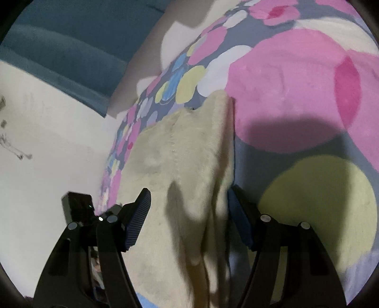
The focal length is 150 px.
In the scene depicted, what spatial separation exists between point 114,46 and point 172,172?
1.790 feet

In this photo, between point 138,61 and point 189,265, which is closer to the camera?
point 189,265

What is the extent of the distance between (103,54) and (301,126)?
2.077 feet

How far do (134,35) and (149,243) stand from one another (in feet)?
2.000

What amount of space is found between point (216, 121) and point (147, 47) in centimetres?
59.6

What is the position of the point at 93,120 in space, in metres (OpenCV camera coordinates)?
(-0.690, -0.227, 0.857)

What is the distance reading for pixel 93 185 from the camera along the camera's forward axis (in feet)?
3.495

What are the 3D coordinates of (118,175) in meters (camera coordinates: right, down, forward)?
(-0.270, 0.088, 0.503)

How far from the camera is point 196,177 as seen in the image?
12.3cm

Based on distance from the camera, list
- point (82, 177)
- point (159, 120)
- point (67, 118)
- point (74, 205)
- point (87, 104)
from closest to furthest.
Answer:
point (74, 205)
point (159, 120)
point (87, 104)
point (67, 118)
point (82, 177)

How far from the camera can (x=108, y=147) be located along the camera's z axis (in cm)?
112.8

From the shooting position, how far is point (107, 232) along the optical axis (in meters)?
0.061

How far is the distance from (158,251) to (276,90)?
19.1 cm

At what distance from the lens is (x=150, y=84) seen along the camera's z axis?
0.646 meters

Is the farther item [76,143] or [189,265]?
[76,143]

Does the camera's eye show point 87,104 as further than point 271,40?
Yes

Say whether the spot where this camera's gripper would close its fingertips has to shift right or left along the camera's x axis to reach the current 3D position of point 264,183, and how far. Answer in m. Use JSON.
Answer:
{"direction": "right", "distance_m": 0.054}

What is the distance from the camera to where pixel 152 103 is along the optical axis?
1.500 feet

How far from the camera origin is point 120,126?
0.856 metres

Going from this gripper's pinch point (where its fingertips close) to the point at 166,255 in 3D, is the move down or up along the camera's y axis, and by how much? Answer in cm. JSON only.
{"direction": "down", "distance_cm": 5.7}

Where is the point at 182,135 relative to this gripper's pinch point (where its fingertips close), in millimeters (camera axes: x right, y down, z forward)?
(-9, -56, 42)

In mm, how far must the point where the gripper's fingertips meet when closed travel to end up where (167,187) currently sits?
28

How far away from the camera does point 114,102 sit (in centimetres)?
74.9

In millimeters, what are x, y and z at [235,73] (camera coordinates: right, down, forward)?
(62, -107, 168)

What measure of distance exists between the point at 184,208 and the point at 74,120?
1178 millimetres

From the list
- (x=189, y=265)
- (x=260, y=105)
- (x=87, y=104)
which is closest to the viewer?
(x=189, y=265)

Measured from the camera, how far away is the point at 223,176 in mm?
118
